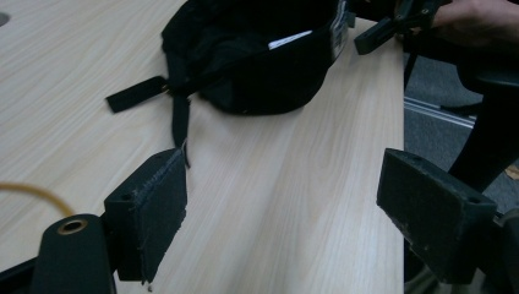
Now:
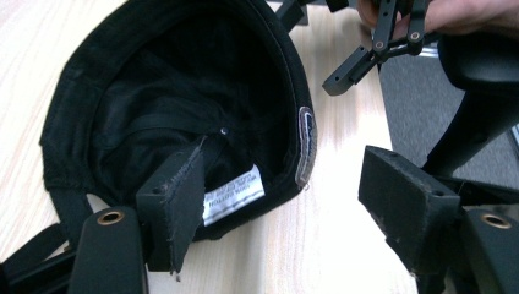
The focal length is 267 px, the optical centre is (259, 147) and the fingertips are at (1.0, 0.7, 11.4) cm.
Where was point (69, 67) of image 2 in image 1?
[186, 4]
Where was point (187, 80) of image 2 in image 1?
[257, 35]
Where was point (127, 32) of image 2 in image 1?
out of view
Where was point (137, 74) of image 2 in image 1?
[226, 23]
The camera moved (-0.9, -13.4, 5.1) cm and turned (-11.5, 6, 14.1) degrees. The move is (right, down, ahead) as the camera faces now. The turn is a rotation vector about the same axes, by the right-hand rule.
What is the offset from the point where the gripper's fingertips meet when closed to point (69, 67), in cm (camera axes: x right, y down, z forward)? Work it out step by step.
In image 1: (186, 4)
Lens distortion: small
With the camera's turn undone = (186, 4) rotated by (11.5, -6, -14.1) degrees = (96, -51)
Shift in y = -51 - 67 = -118 px
Pixels from centre = -51 - 147 = -198 px
Depth = (focal length * move down - pixels from centre * move ahead) / shift = (267 * (-13.4) - (-198) * 5.1) / (-118) = (-3577.8 - (-1009.8)) / (-118) = -2568 / (-118) = 21.8 cm
Right of the camera ≈ -15.8 cm
Down from the camera ≈ -6.6 cm
Offset = (right, down, depth) - fingertips = (-15.8, -6.6, 21.8) - (1.0, 0.7, 11.4) = (-16.8, -7.3, 10.4) cm
Would the fingertips close on that exact spot? no
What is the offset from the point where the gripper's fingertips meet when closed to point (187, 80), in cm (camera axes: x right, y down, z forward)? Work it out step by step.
In image 1: (257, 35)
Lens distortion: small
With the camera's turn undone = (257, 35) rotated by (11.5, -6, -14.1) degrees = (189, -28)
Shift in y = -28 - 80 = -108 px
Pixels from centre = -28 - 147 = -175 px
Depth = (focal length * move down - pixels from centre * move ahead) / shift = (267 * (-13.4) - (-175) * 5.1) / (-108) = (-3577.8 - (-892.5)) / (-108) = -2685.3 / (-108) = 24.9 cm
Right of the camera = (x - centre x) * depth / focal length = (187 - 259) * 24.9 / 267 = -6.7 cm
Down from the camera = (y - centre y) * depth / focal length = (80 - 147) * 24.9 / 267 = -6.2 cm
Offset = (right, down, depth) - fingertips = (-6.7, -6.2, 24.9) - (1.0, 0.7, 11.4) = (-7.7, -6.9, 13.5) cm
Would the fingertips close on that exact spot? no
